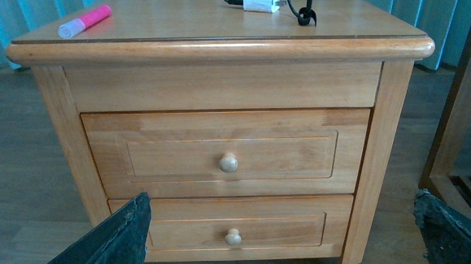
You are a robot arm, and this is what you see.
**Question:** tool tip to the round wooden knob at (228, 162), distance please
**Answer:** Roughly 33.5 cm.

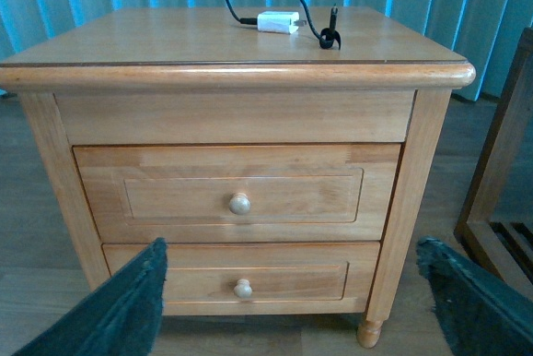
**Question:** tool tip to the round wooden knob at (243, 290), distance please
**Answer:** Roughly 43.7 cm.

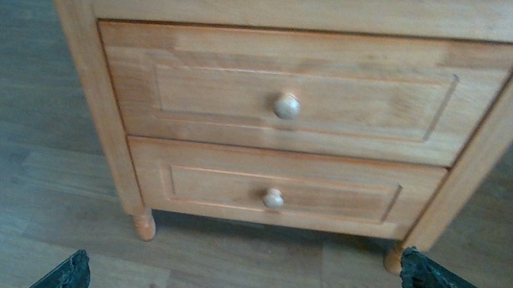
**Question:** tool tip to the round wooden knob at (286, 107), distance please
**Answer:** Roughly 29.6 cm.

